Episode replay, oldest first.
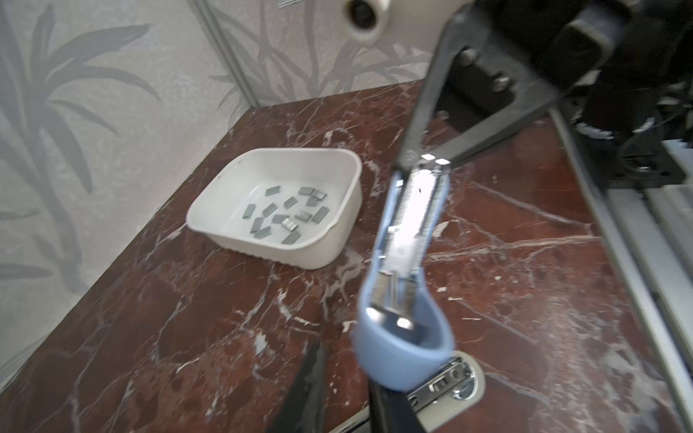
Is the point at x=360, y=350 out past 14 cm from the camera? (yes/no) No.
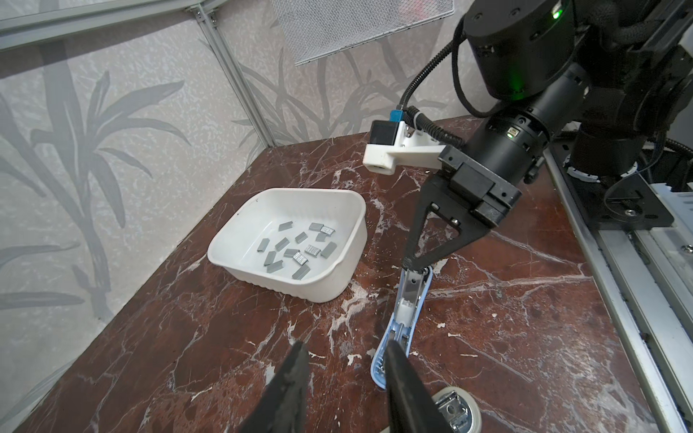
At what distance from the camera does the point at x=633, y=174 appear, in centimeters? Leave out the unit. 29.9
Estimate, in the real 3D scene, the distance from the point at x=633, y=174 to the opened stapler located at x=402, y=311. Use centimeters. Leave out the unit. 33.4
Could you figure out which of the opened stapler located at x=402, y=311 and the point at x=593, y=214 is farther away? point at x=593, y=214
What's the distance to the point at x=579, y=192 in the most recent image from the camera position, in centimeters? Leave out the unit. 31.8
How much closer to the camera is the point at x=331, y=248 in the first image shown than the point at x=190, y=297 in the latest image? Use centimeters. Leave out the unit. 13.2
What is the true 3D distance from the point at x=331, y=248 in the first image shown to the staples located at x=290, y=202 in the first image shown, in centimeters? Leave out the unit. 14.4
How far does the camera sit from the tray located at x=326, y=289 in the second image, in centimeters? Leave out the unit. 30.3
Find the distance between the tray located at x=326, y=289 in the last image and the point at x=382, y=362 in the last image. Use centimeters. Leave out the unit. 10.1
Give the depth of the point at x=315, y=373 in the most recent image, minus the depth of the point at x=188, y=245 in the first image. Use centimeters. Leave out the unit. -14.1
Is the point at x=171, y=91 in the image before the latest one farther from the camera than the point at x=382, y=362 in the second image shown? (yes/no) Yes.
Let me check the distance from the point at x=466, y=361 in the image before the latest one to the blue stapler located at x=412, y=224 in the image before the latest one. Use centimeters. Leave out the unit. 15.7
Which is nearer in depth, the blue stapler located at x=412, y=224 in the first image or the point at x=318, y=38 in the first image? blue stapler located at x=412, y=224 in the first image
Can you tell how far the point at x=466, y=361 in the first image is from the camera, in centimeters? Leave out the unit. 20.2
